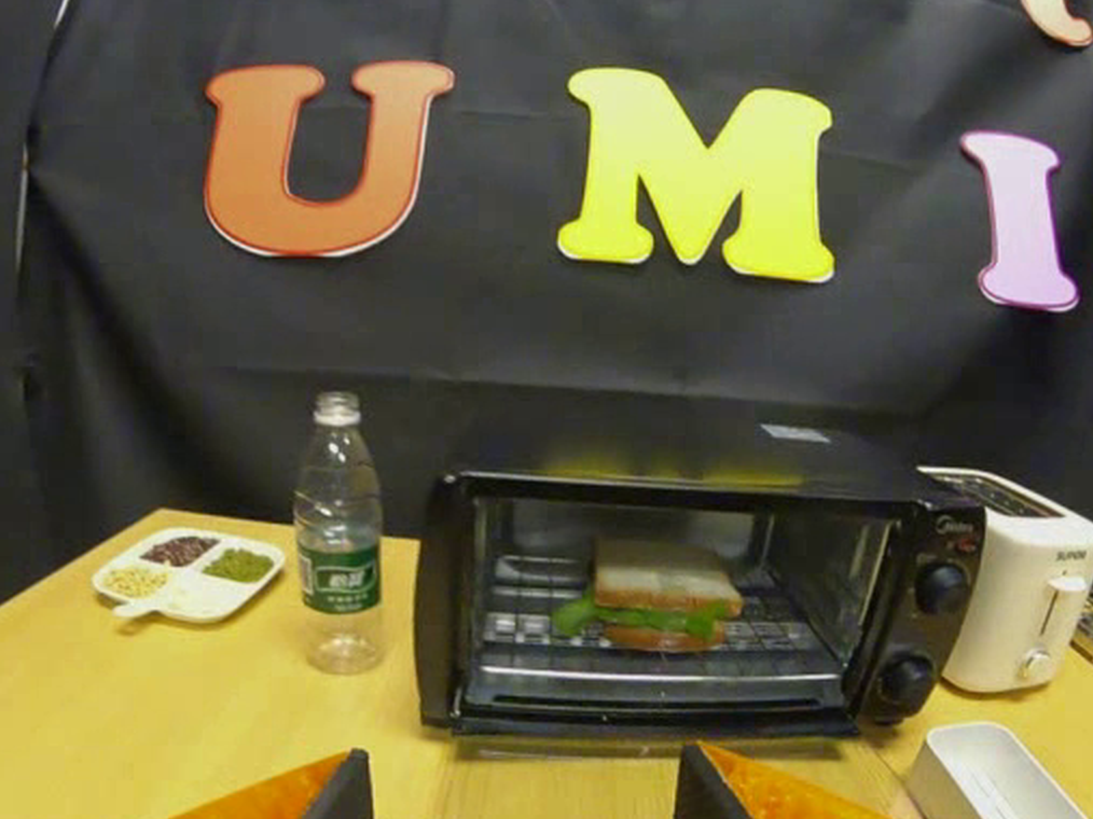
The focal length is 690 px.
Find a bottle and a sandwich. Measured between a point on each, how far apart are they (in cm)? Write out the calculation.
Bottle: at (341, 498), depth ≈ 44.7 cm
Sandwich: at (667, 600), depth ≈ 44.4 cm
Difference in the image plane ≈ 23.0 cm
Depth difference = 44.7 - 44.4 = 0.3 cm
Distance = √(difference in the image plane² + depth difference²) = √(23.0² + 0.3²) = 23.0 cm
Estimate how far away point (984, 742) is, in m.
0.340
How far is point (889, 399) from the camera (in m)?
0.778
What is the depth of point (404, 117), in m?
0.729
